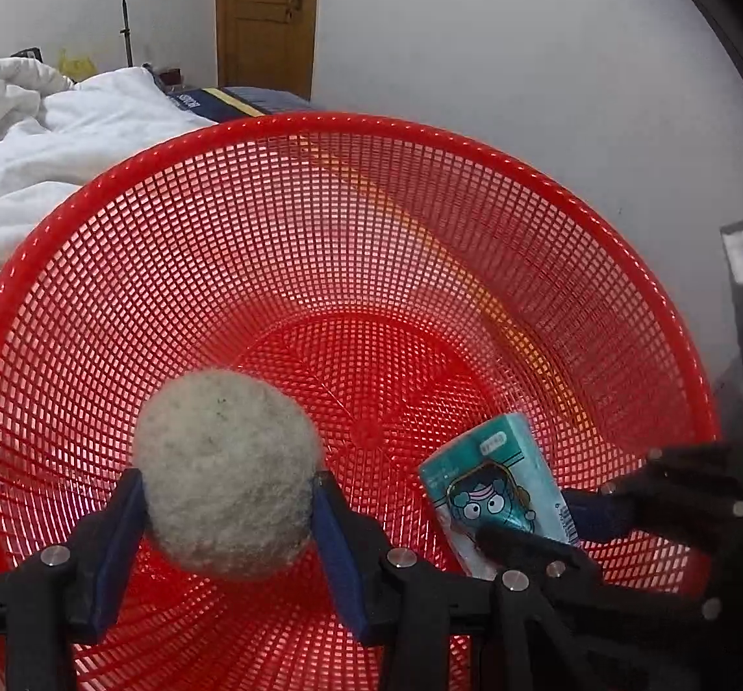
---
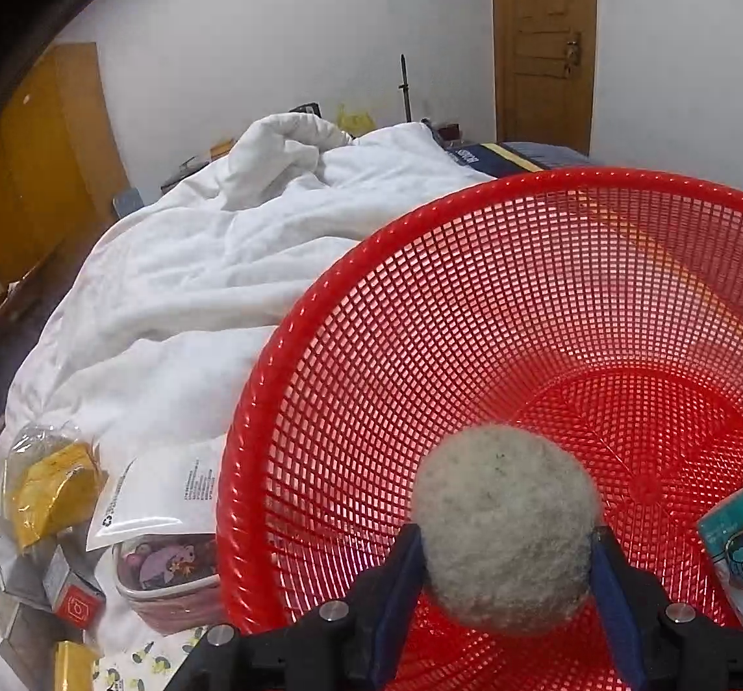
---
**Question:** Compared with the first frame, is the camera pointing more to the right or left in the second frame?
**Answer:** left

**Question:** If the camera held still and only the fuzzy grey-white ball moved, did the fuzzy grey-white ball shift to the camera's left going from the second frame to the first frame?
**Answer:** yes

